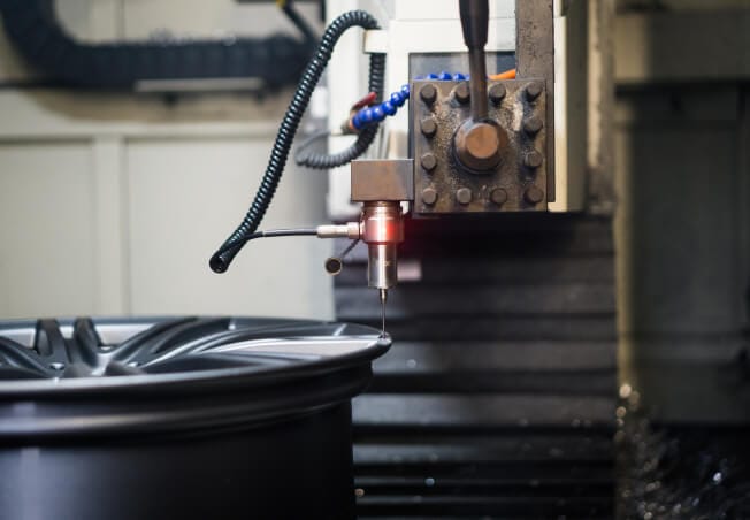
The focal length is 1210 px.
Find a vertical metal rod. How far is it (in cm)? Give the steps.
Pixel: (477, 84)
Endpoints: (475, 48), (479, 121)
Size in the image = √((479 - 475)² + (121 - 48)²) = 73 px
Real size ≈ 5.5 cm
Distance = focal length × real size / size in the image = 1210 × 5.5 / 73 = 91.2 cm
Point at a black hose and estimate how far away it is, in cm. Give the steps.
Pixel: (291, 130)
Endpoints: (217, 270), (365, 13)
Size in the image = √((365 - 217)² + (270 - 13)²) = 297 px
Real size ≈ 26.5 cm
Distance = focal length × real size / size in the image = 1210 × 26.5 / 297 = 108.0 cm
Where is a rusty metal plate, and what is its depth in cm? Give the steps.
Pixel: (492, 183)
Endpoints: (414, 153), (546, 146)
Size in the image = √((546 - 414)² + (153 - 146)²) = 132 px
Real size ≈ 10.4 cm
Distance = focal length × real size / size in the image = 1210 × 10.4 / 132 = 95.3 cm
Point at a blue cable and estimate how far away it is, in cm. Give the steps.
Pixel: (396, 101)
Endpoints: (352, 124), (464, 74)
Size in the image = √((464 - 352)² + (124 - 74)²) = 123 px
Real size ≈ 10.4 cm
Distance = focal length × real size / size in the image = 1210 × 10.4 / 123 = 102.3 cm
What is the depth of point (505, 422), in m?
1.430
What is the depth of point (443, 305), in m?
1.435
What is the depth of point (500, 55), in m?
1.055
